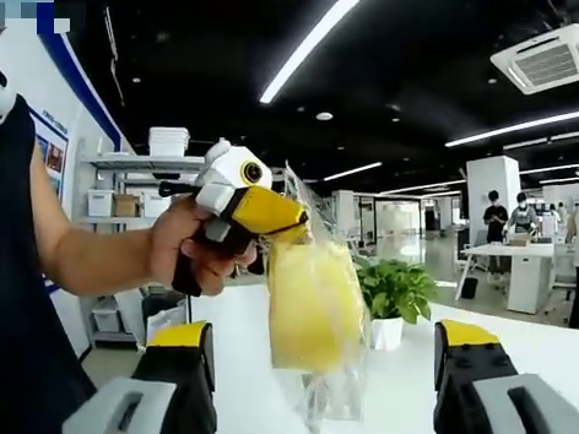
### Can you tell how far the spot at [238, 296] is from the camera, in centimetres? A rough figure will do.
160

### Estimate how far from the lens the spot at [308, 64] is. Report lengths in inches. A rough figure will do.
93

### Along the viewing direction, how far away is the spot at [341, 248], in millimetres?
130

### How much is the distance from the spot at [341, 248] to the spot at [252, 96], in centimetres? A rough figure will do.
331

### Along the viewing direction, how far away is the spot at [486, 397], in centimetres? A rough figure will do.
5

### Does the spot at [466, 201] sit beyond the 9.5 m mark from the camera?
no

